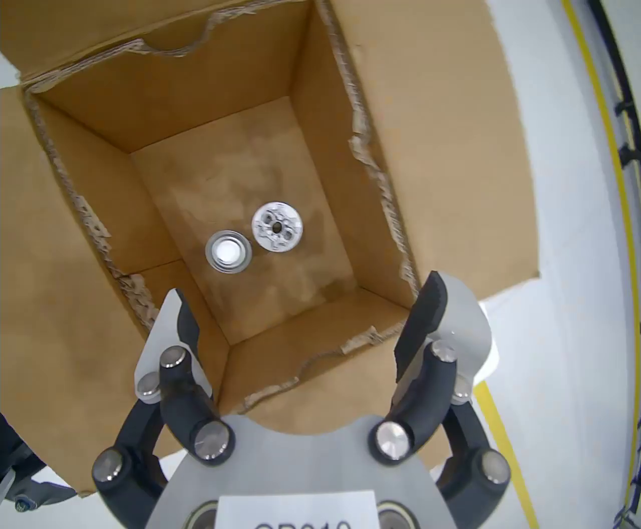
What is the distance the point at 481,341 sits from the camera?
8.1 centimetres

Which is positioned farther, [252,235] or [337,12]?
[252,235]

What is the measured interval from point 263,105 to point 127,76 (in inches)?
6.62

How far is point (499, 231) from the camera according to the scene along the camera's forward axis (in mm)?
227

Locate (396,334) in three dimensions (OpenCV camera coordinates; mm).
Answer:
(81, 66, 236)

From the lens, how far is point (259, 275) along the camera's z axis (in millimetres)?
354

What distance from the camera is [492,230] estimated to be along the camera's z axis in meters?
0.227

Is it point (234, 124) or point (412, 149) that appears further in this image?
point (234, 124)

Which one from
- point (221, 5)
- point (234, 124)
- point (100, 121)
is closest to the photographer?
point (221, 5)

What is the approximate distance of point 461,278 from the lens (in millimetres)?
234

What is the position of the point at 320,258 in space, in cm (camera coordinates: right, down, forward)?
(1.0, -1.1, 36.8)

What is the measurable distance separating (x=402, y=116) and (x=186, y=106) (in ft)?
0.757

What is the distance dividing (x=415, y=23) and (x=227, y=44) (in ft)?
0.528

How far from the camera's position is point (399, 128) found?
204 mm

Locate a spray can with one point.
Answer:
(229, 252)

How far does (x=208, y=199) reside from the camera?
325 millimetres

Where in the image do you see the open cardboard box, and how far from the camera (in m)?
(440,149), 0.209 m

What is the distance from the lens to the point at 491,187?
0.717 feet

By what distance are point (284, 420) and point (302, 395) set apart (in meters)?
0.026
